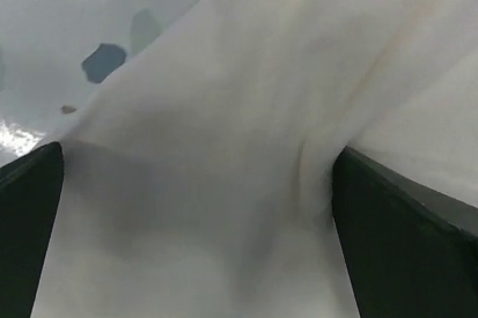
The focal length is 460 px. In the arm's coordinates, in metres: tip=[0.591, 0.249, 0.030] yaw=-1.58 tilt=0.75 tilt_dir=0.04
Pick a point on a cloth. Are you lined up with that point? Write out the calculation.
Cloth: pixel (384, 32)
Going straight down, the gripper lands at: (192, 152)
Gap right in the picture ≈ 0.059 m
Gap up in the picture ≈ 0.040 m
Picture right, in the arm's axes = (cos(yaw), sin(yaw)) = (cos(-1.58), sin(-1.58)) = (-0.009, -1.000)
Picture up, in the arm's axes = (-sin(yaw), cos(yaw)) = (1.000, -0.009)
Move = gap right · picture right + gap up · picture up = 0.059 · (-0.009, -1.000) + 0.040 · (1.000, -0.009) = (0.039, -0.059) m
Target = tip + move = (0.591, 0.249) + (0.039, -0.059) = (0.630, 0.190) m
Length of the move = √(0.039² + (-0.059)²) = 0.071 m
Lined up (within 0.02 m)? 0.071 ≥ 0.02, so no
